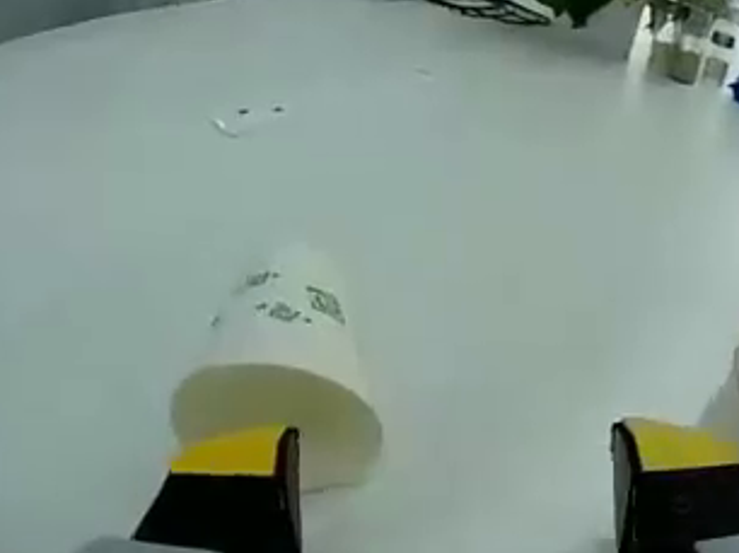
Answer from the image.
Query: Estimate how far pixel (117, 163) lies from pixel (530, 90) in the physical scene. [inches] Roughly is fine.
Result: around 18 inches
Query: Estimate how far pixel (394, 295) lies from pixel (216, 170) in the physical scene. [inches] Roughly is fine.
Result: around 7 inches
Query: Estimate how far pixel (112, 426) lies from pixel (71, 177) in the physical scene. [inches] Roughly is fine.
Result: around 10 inches
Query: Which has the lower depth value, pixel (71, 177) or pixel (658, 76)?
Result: pixel (71, 177)
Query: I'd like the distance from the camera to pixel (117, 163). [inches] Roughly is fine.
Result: around 15 inches
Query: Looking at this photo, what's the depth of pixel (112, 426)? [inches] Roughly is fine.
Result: around 8 inches
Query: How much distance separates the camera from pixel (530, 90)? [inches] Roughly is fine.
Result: around 21 inches
